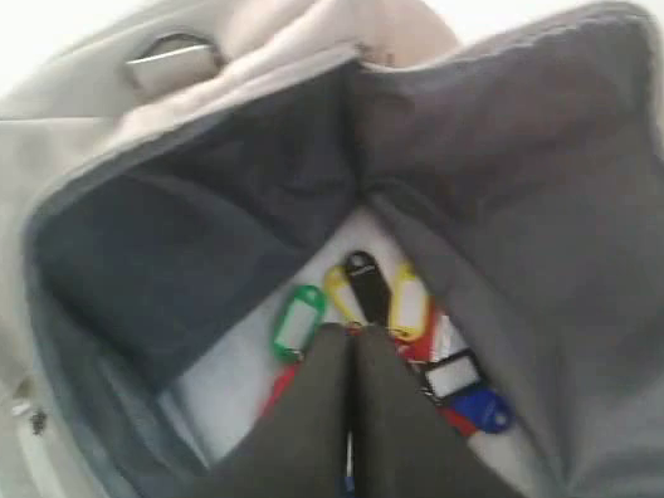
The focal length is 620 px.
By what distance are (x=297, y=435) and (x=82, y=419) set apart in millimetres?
238

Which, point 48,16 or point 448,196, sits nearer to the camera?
point 448,196

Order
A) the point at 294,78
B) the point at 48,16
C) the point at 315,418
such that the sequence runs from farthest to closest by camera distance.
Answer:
1. the point at 48,16
2. the point at 294,78
3. the point at 315,418

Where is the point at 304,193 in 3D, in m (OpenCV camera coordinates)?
(-0.015, -0.032, 0.349)

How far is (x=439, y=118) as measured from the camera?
1.088 feet

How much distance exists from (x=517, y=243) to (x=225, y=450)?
0.204 metres

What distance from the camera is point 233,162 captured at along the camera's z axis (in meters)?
0.317

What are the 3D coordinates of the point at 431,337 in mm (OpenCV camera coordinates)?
(60, 53, 377)

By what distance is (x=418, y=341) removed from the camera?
37.7cm

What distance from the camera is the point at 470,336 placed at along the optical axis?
36.7 cm

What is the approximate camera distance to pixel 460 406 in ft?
1.194

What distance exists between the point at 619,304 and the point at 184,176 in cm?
24.4

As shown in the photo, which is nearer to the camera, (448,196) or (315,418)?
(315,418)

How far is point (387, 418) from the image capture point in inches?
3.36

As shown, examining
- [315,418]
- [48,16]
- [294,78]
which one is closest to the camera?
[315,418]

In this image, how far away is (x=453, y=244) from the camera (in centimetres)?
38.5

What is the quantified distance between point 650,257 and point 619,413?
89 millimetres

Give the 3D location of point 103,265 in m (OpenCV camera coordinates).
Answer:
(-0.109, 0.008, 0.303)

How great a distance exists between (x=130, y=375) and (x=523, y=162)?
0.809ft

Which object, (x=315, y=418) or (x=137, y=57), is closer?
(x=315, y=418)

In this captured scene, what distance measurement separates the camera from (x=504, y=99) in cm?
32.7

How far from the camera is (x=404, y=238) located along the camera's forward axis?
387mm

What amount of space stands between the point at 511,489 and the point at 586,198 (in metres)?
0.326
